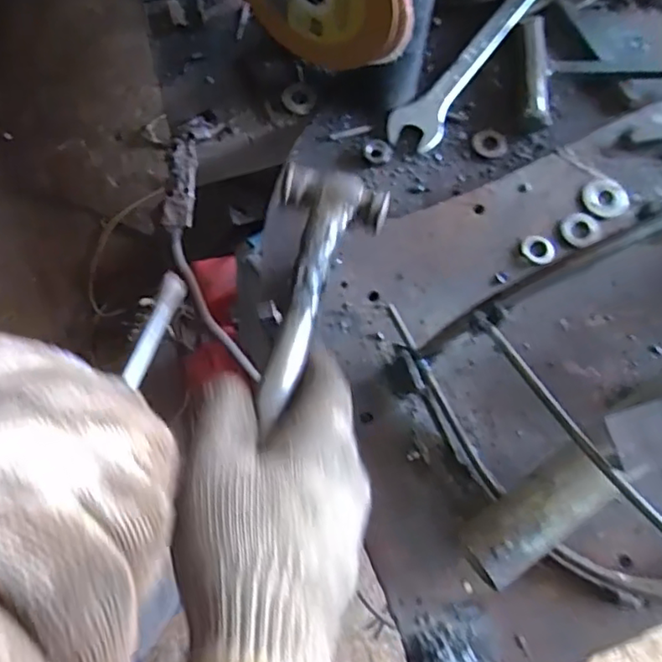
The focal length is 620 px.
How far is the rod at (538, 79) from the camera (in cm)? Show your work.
Edge pixels: (534, 15), (537, 130)
True span ≈ 8.6 cm
Apparent span = √((537 - 534)² + (130 - 15)²) = 115 px
Distance from the camera = focal length × true span / apparent span = 620 × 8.6 / 115 = 46.4 cm
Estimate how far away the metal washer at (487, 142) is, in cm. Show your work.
Edge pixels: (470, 144), (507, 144)
True span ≈ 2.8 cm
Apparent span = 507 - 470 = 37 px
Distance from the camera = focal length × true span / apparent span = 620 × 2.8 / 37 = 46.9 cm
